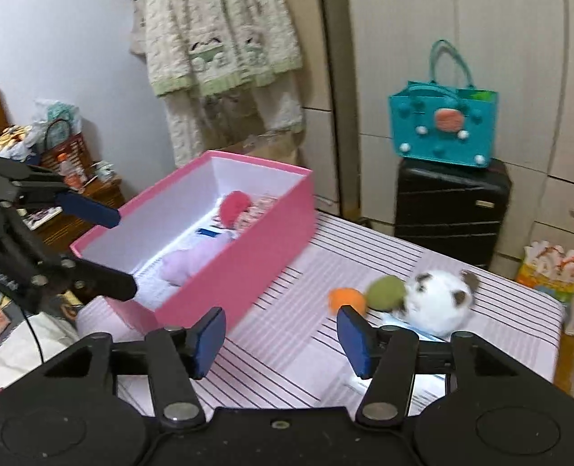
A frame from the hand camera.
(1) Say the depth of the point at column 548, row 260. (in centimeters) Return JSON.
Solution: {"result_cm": 93.4}
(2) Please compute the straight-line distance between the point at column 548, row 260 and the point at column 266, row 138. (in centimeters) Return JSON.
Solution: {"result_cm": 119.6}
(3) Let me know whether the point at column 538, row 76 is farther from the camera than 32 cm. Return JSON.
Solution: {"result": true}
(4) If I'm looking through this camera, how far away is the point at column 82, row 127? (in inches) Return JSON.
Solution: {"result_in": 51.1}
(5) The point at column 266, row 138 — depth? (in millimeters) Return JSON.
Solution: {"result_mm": 1337}
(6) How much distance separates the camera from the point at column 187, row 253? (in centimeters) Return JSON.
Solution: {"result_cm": 46.1}
